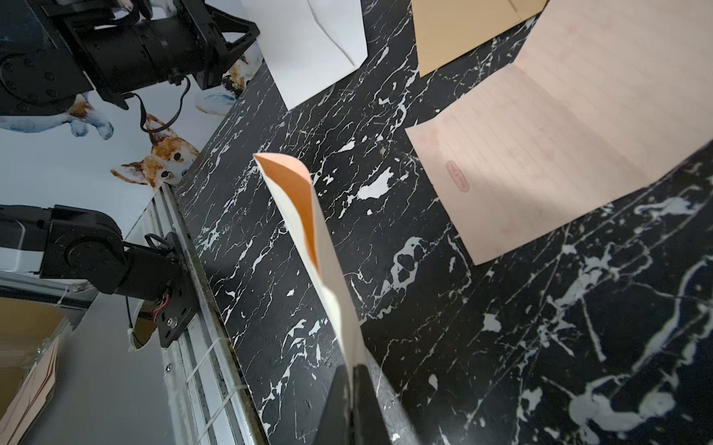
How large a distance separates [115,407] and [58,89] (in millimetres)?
379

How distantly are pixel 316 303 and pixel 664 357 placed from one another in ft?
0.717

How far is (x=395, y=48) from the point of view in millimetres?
332

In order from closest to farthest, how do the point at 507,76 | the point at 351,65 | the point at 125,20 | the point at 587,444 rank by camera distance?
the point at 587,444 < the point at 507,76 < the point at 125,20 < the point at 351,65

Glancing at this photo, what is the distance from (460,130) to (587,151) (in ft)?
0.296

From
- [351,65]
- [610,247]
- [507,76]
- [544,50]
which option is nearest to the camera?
[610,247]

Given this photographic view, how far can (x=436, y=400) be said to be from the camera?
16.7 cm

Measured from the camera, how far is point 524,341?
155mm

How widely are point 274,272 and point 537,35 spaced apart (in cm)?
29.9

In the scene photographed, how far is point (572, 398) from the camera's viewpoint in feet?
0.447

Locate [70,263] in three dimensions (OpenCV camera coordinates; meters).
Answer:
(-0.303, 0.041, 0.278)

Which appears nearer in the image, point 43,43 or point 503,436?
point 503,436

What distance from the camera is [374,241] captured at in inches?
9.39

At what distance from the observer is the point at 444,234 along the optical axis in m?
0.207

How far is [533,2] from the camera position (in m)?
0.239

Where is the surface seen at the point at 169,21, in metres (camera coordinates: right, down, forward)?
(-0.207, -0.207, 0.294)

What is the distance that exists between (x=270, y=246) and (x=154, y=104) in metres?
0.466

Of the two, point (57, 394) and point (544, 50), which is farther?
point (57, 394)

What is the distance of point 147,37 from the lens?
28.0 cm

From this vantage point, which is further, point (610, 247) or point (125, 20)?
point (125, 20)

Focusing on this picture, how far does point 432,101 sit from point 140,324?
1.643ft

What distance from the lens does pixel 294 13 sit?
38.9 cm

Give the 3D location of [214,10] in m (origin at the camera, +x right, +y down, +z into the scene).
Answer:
(-0.175, -0.245, 0.330)
